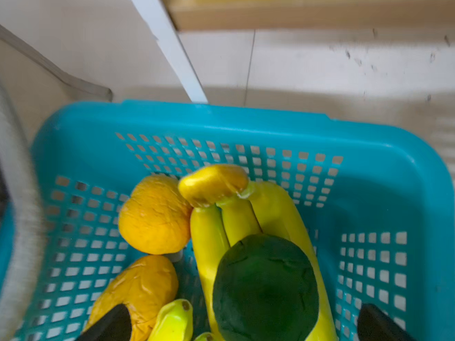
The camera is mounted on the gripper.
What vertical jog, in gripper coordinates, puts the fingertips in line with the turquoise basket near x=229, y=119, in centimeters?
5.7 centimeters up
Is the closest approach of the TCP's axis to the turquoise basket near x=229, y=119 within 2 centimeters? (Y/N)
N
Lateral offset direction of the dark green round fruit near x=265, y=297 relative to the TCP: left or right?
Right
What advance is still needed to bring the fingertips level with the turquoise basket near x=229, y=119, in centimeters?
Around 8.4 centimeters
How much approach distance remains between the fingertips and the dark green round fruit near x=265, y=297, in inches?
Around 1.1 inches
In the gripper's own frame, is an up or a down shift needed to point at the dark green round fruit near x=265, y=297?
Down
